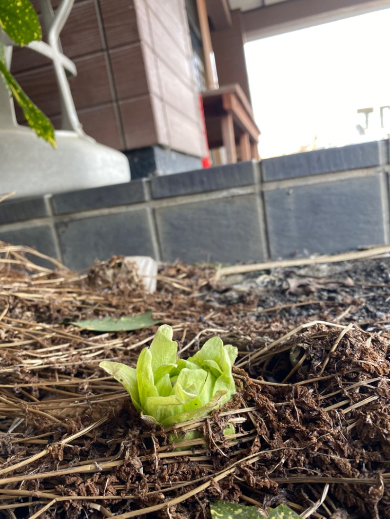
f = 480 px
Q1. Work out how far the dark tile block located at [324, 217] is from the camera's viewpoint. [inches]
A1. ~30.8 inches

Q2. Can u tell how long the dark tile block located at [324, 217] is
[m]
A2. ~0.190 metres

